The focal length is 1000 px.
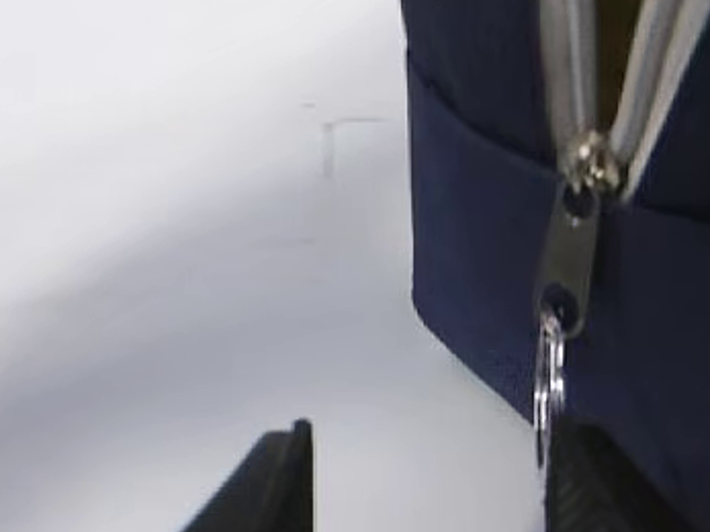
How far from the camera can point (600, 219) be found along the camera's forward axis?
145mm

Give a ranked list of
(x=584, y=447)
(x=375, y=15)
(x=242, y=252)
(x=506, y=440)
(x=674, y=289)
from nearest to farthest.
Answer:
(x=584, y=447)
(x=674, y=289)
(x=506, y=440)
(x=242, y=252)
(x=375, y=15)

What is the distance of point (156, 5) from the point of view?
0.42m

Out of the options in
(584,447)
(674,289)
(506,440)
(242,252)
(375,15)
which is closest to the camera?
(584,447)

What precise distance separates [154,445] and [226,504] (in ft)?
0.51

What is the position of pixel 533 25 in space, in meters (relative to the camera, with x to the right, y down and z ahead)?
(0.024, -0.032, 0.134)

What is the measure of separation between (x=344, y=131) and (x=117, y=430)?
0.13m

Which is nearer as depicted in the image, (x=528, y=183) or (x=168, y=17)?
(x=528, y=183)

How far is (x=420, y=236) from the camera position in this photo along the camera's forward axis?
0.20m

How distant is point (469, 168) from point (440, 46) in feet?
0.07

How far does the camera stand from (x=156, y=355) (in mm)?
271

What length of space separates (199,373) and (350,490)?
0.188 ft

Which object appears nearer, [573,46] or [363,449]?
[573,46]

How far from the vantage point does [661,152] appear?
0.416ft

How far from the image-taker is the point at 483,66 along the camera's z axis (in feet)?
0.48

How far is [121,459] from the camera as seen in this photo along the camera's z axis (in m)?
0.25

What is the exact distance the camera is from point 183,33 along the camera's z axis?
0.40 m

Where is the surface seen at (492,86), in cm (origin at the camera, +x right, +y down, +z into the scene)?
(2.0, -2.7, 14.8)

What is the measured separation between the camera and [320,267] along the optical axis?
0.29m

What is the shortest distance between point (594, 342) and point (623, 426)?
0.02m

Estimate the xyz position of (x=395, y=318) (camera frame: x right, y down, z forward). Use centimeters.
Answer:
(1.1, 1.4, 26.6)

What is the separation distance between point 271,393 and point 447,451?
0.161ft

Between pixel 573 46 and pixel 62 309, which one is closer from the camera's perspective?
pixel 573 46
